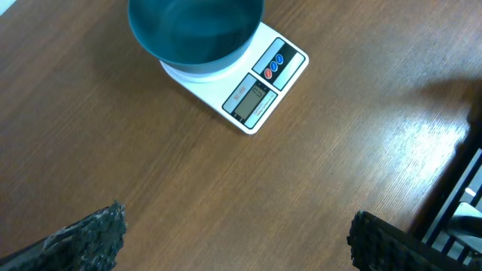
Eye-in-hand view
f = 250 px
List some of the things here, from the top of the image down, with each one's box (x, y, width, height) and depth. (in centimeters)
teal bowl: [128, 0, 136, 73]; 35.9 cm
white kitchen scale: [161, 23, 148, 112]; 35.9 cm

